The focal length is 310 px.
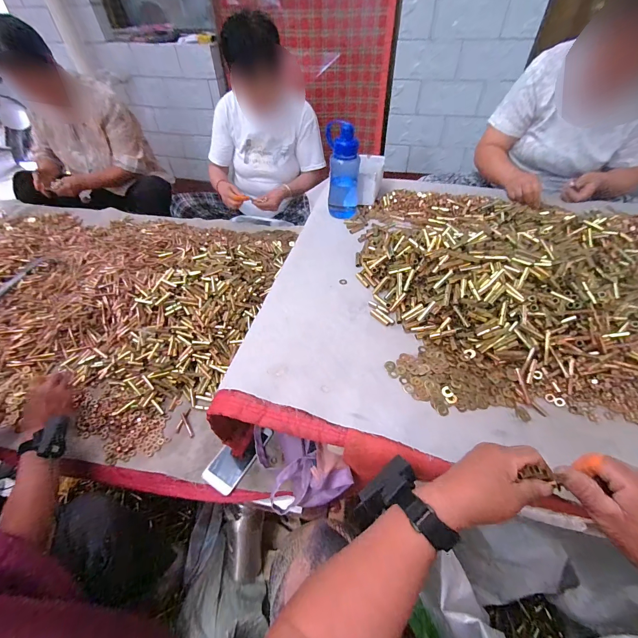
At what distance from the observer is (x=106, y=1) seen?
62.23 inches

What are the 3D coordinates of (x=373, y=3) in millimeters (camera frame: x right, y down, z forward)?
(222, -1296, 1274)

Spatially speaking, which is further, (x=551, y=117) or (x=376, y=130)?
(x=376, y=130)

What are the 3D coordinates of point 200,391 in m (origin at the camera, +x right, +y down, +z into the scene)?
(-0.271, 0.166, 0.705)

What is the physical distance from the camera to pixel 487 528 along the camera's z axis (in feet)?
1.875

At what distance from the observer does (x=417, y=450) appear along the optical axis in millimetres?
422

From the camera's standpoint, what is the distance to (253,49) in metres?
0.988

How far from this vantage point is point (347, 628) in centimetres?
27.9

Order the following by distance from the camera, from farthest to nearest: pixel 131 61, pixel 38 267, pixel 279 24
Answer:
1. pixel 131 61
2. pixel 279 24
3. pixel 38 267

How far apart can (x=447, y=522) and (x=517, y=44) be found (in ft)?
5.491

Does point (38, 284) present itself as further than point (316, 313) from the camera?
Yes

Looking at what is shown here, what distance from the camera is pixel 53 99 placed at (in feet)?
4.454

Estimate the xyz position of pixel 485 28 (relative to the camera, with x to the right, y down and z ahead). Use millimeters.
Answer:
(644, -1128, 1205)

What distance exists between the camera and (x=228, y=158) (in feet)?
4.371

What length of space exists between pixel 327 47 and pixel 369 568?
190.4 cm

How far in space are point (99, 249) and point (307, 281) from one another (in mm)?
792

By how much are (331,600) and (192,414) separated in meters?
0.482

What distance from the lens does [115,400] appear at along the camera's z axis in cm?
70.0

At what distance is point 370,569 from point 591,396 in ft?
1.384

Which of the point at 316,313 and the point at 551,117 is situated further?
the point at 551,117

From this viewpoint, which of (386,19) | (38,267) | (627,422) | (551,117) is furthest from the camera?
(386,19)

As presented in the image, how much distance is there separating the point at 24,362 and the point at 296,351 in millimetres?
744

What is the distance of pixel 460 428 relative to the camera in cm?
44.6
